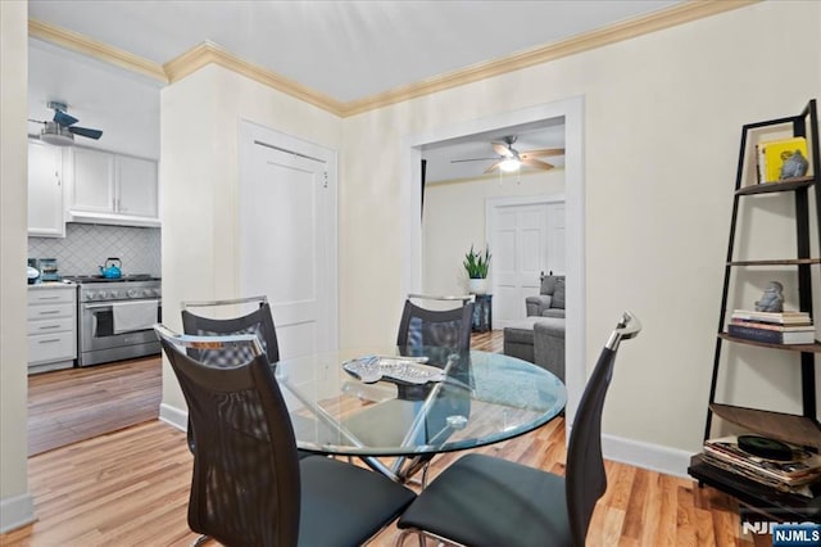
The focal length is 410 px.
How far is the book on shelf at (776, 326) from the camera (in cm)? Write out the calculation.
Edge pixels: (728, 323), (815, 329)
True size ≈ 37.5 cm
Size in pixels = √((815 - 728)² + (329 - 323)²) = 87 px
Distance = focal length · true size / size in pixels = 410 · 37.5 / 87 = 176.7 cm
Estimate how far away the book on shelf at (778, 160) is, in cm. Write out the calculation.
Edge pixels: (756, 160), (808, 160)
True size ≈ 24.2 cm
Size in pixels = 808 - 756 = 52 px
Distance = focal length · true size / size in pixels = 410 · 24.2 / 52 = 190.8 cm
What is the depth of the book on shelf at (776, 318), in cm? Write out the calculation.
Edge pixels: (730, 316), (810, 318)
True size ≈ 35.0 cm
Size in pixels = √((810 - 730)² + (318 - 316)²) = 80 px
Distance = focal length · true size / size in pixels = 410 · 35.0 / 80 = 179.4 cm
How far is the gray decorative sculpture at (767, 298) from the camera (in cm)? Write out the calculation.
Edge pixels: (771, 281), (770, 312)
True size ≈ 14.1 cm
Size in pixels = √((771 - 770)² + (312 - 281)²) = 31 px
Distance = focal length · true size / size in pixels = 410 · 14.1 / 31 = 186.5 cm
